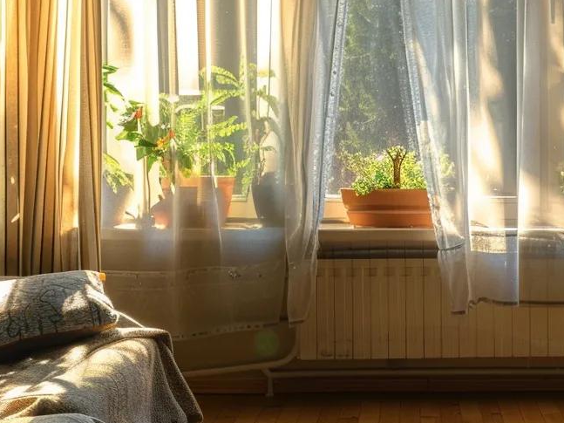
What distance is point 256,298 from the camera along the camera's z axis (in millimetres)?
4016

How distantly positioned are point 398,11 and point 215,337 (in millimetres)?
1252

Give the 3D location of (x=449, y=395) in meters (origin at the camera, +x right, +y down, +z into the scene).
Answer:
(0.58, 0.64, 4.22)

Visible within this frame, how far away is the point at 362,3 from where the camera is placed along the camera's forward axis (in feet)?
13.0

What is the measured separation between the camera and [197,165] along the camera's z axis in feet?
12.9

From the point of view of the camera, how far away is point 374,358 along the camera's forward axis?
4.14 metres

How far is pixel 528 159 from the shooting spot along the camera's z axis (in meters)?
3.90

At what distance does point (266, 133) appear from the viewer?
3.95 metres

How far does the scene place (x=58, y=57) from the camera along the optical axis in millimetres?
3913

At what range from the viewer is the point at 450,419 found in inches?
154

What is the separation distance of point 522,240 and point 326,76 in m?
0.83

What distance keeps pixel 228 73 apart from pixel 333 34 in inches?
14.0

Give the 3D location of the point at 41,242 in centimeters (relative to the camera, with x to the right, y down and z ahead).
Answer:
(-75, 9, 390)

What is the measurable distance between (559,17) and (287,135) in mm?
953

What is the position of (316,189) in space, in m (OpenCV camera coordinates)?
(0.11, -0.07, 3.94)

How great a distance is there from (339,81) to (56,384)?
157 centimetres

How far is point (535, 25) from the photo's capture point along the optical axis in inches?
152

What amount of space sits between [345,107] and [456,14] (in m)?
0.48
